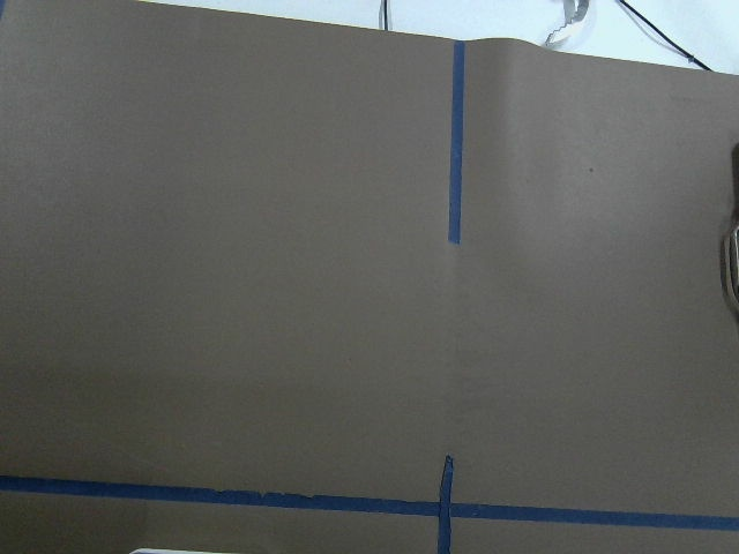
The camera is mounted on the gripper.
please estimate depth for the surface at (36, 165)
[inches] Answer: 16.7
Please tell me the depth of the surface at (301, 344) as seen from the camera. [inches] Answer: 16.2
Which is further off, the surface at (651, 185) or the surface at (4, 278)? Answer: surface at (651, 185)
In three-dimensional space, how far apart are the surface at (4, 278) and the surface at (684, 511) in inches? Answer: 21.5
